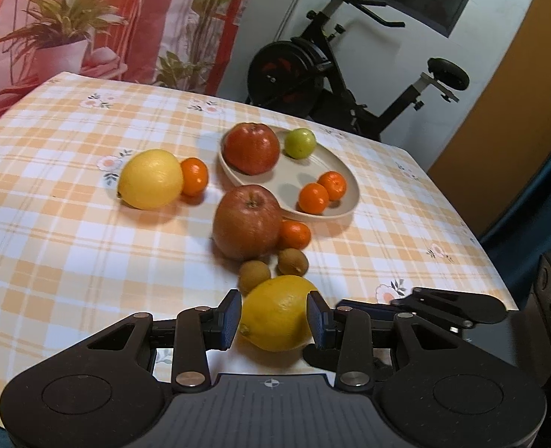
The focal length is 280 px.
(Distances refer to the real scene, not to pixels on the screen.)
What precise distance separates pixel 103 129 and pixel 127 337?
339 millimetres

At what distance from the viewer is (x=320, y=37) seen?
1.15 m

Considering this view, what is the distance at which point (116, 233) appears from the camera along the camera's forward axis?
222 mm

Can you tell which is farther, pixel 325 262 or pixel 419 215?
pixel 419 215

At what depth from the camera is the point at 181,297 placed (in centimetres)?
20.8

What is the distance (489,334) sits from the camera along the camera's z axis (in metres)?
0.14

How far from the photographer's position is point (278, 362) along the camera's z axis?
0.653 ft

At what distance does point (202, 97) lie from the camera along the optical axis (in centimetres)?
48.1

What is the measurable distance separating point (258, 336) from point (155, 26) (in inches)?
32.22

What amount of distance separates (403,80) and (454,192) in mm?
774

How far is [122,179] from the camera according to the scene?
220mm

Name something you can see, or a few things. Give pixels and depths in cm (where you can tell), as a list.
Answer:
- orange-checked cloth [73, 239]: 19.8 cm
- exercise bike [316, 71]: 121.5 cm
- red apple [252, 148]: 30.9 cm
- beige plate [338, 209]
- yellow lemon [278, 314]: 16.1 cm
- mandarin [295, 234]: 26.1 cm

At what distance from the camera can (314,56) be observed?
119.5 centimetres

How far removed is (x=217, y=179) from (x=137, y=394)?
11.41 inches

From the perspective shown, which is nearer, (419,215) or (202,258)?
(202,258)

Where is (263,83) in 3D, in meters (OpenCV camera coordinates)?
(-0.066, -0.787, 1.430)

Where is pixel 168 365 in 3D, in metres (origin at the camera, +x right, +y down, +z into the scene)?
(-0.074, 0.098, 0.165)
